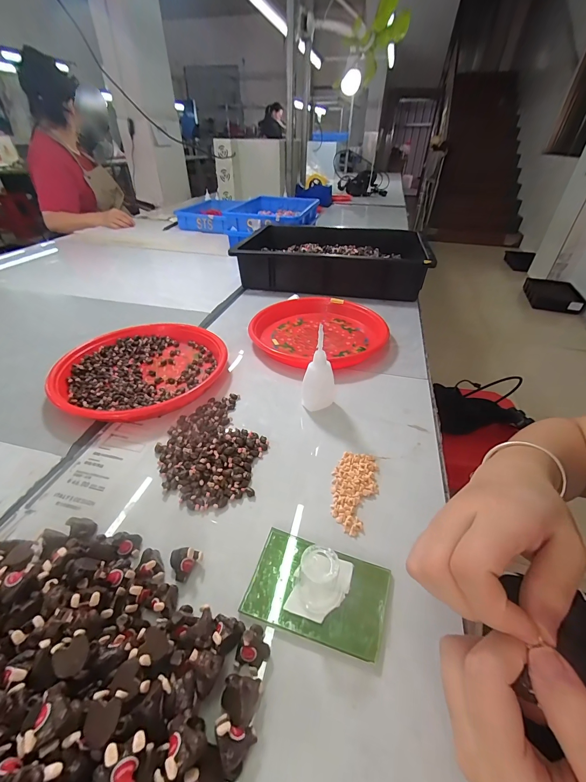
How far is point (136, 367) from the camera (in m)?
0.469
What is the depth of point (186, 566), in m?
0.249
